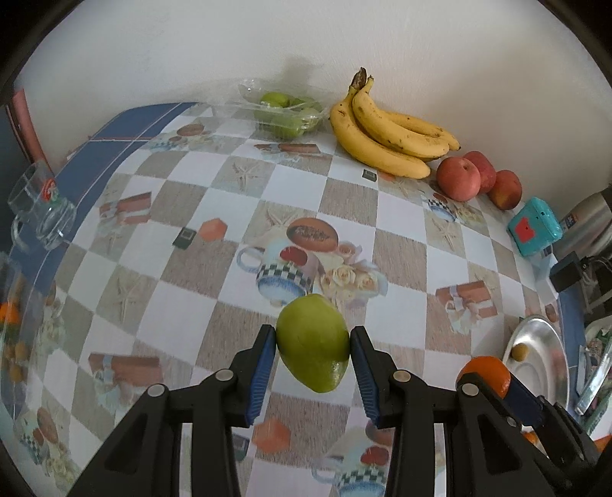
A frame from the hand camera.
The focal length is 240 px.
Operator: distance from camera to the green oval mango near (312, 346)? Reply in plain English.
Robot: The depth of the green oval mango near (312, 346) is 10.6 cm.
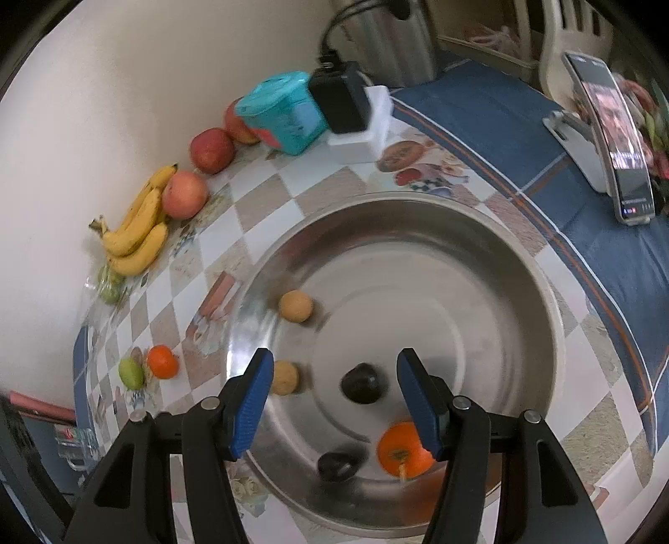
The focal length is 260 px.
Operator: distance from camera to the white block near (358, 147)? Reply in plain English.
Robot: The depth of the white block near (358, 147) is 21.8 cm.
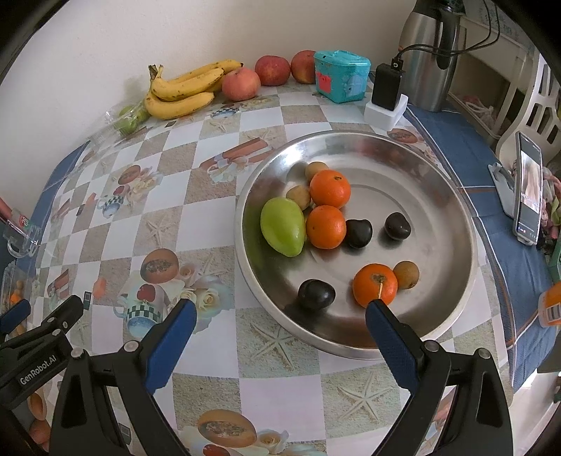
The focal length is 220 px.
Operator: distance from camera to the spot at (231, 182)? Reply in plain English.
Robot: The depth of the spot at (231, 182) is 24.3 cm.
